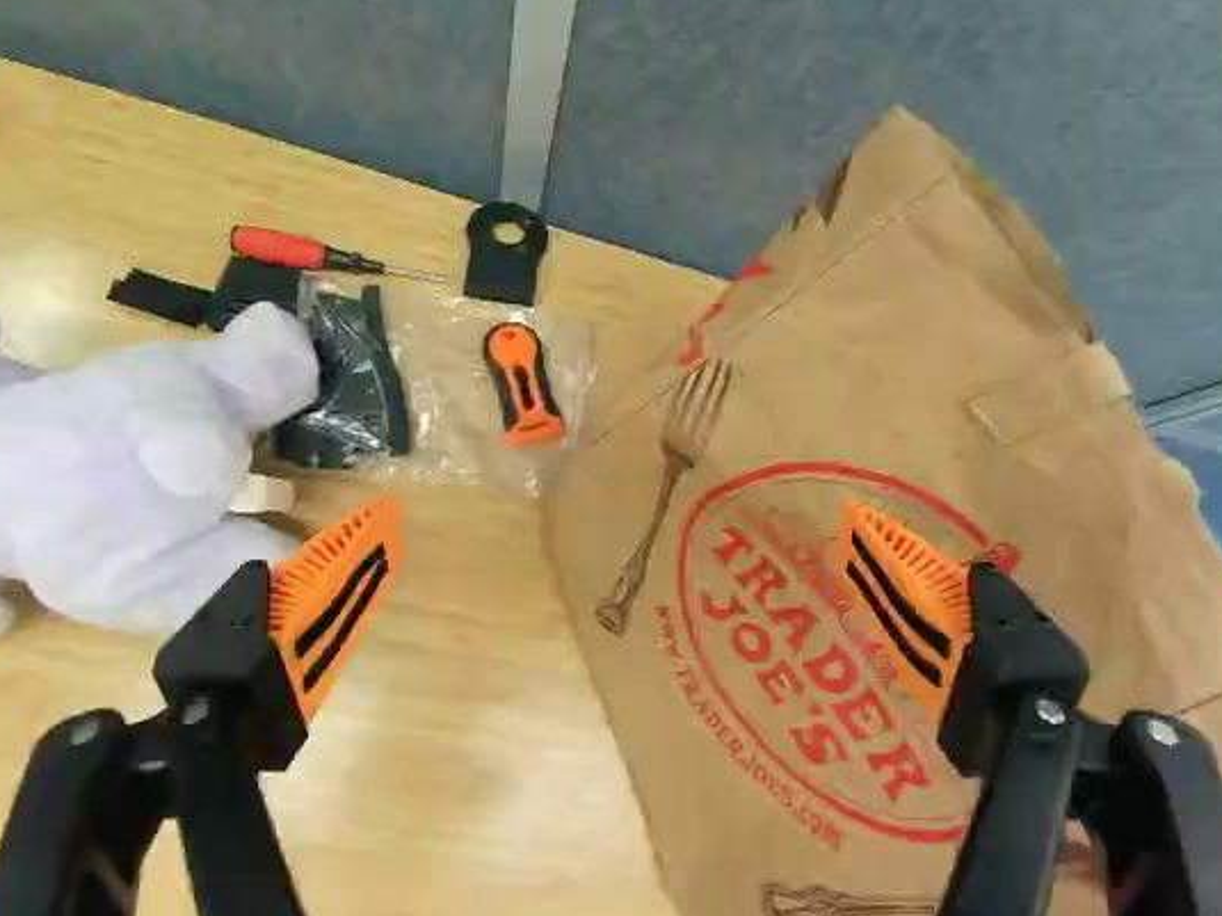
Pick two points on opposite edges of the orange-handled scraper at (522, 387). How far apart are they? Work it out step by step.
Actual span ≈ 10.8 cm
Opposite edges: (505, 322), (538, 443)
Span in pixels = √((538 - 505)² + (443 - 322)²) = 125 px
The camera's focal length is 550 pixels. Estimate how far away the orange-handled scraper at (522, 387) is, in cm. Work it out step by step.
Distance from the camera = focal length · actual span / span in pixels = 550 · 10.8 / 125 = 47.5 cm
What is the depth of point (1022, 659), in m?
0.111
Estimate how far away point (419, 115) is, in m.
0.483
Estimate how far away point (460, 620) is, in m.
0.393
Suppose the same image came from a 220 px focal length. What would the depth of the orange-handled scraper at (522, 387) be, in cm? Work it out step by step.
Distance from the camera = focal length · actual span / span in pixels = 220 · 10.8 / 125 = 19.0 cm
